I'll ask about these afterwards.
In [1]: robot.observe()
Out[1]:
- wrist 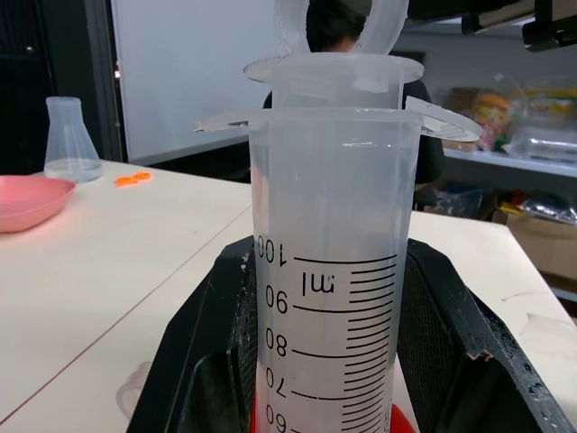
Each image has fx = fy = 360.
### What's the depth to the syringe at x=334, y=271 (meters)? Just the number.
0.074

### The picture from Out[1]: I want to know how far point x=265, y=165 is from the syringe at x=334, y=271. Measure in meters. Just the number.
0.027

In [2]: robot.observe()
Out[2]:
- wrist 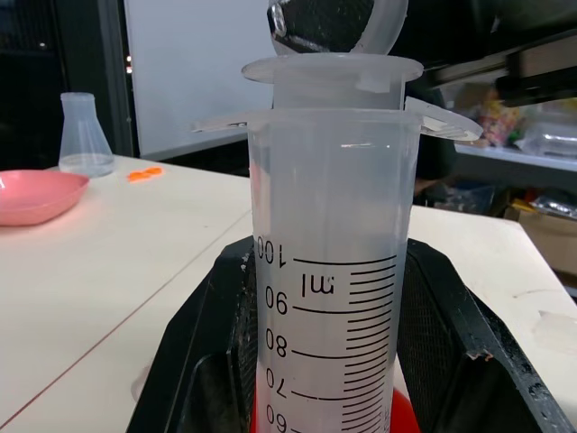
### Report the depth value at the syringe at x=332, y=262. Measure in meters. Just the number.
0.074

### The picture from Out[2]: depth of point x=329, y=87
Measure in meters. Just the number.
0.074

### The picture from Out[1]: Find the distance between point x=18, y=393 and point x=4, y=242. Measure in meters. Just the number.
0.248

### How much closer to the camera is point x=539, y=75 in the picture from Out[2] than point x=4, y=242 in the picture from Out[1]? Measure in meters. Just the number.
0.315

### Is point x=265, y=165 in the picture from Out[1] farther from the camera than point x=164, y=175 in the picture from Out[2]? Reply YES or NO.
NO

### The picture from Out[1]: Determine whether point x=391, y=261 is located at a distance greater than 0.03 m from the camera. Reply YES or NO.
YES

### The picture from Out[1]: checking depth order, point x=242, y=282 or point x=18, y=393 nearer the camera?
point x=242, y=282

